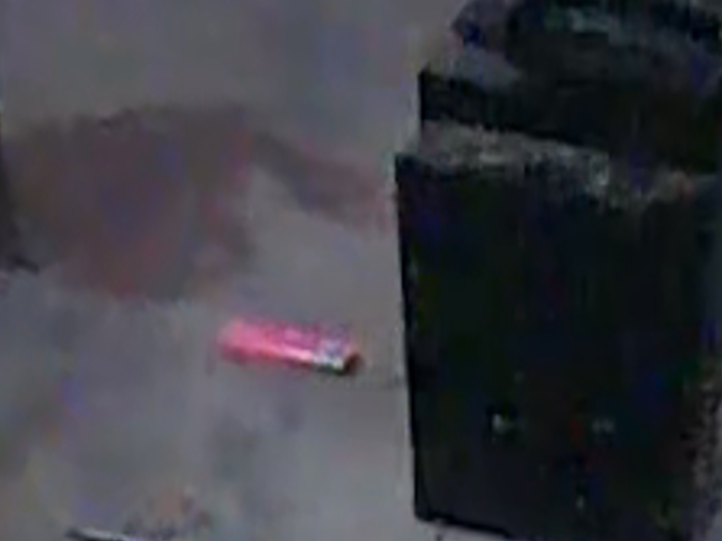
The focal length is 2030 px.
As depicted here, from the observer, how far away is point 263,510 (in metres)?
1.249

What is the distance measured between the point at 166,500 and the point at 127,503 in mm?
25

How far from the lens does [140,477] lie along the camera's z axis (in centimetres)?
120.7

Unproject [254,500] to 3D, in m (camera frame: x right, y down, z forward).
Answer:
(-0.064, 0.139, 1.235)

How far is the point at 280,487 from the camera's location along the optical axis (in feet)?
4.067

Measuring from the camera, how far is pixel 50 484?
119.1cm

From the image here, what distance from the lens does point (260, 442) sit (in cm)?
122.3

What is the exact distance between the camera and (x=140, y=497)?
3.966 feet

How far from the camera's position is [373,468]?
123.1 centimetres

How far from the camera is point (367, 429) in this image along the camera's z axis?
4.010 ft

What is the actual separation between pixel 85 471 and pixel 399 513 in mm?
190

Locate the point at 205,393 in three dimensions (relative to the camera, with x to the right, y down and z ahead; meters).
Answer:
(-0.091, 0.073, 1.211)

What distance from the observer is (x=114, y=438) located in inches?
46.61

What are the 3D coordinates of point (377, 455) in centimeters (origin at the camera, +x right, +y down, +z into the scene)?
(1.0, 11.1, 122.6)
